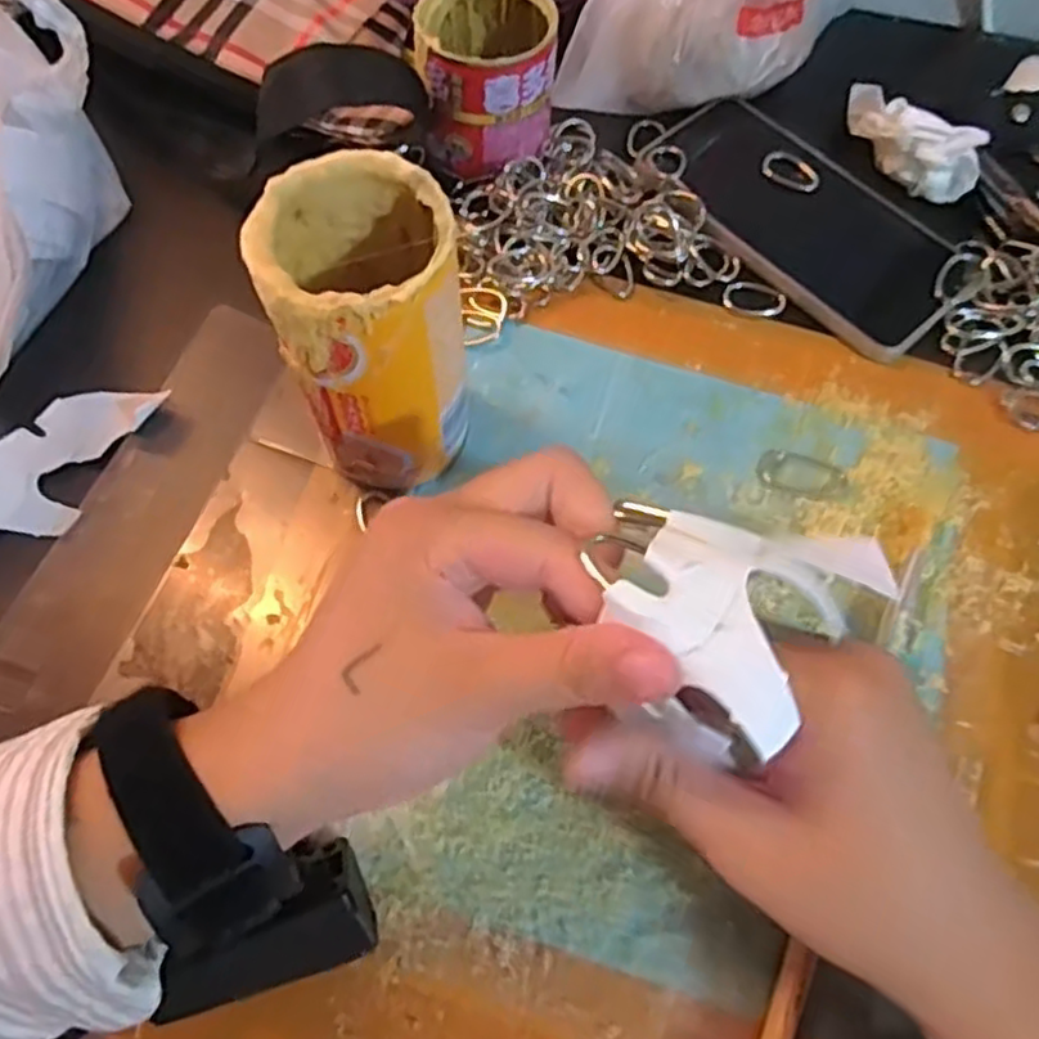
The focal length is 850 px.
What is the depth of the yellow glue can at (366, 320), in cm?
31.7
